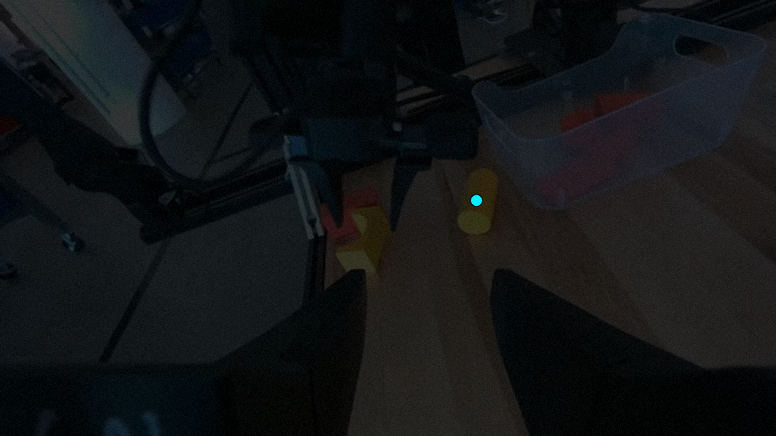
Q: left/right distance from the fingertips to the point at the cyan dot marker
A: 0.065 m to the right
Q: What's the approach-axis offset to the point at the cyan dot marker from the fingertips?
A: 0.242 m
